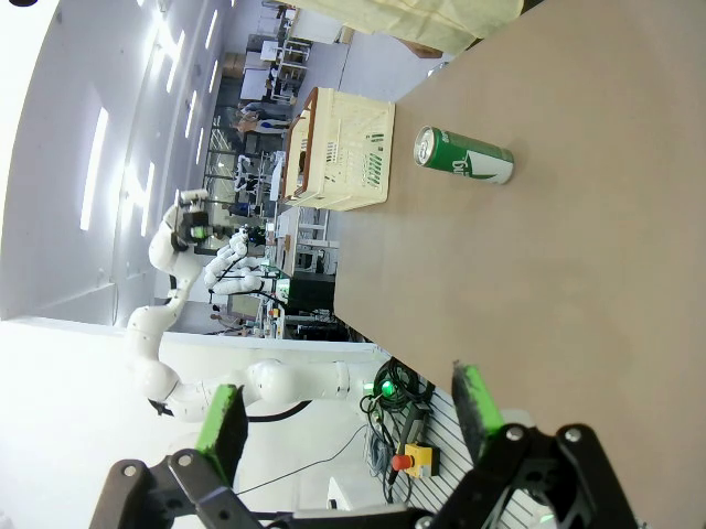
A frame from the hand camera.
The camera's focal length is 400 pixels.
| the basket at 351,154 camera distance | 90 centimetres |
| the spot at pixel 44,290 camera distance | 232 centimetres |
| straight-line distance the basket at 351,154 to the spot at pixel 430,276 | 37 centimetres |
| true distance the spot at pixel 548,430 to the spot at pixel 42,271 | 312 centimetres |
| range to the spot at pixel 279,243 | 373 centimetres |
